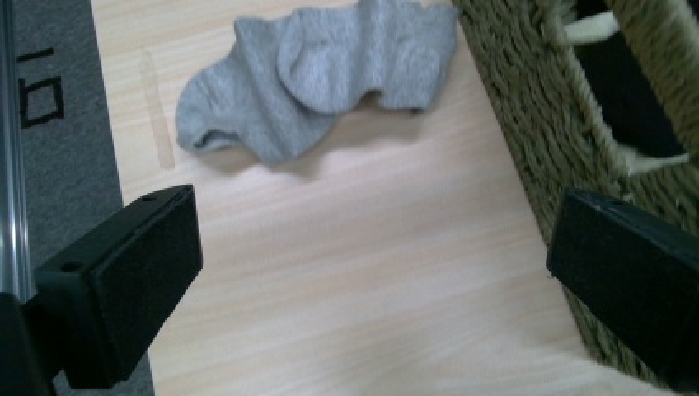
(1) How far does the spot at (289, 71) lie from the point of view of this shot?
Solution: 197 millimetres
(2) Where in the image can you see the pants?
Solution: no pants in view
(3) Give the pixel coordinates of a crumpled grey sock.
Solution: (317, 80)
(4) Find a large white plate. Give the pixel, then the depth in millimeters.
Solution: no large white plate visible
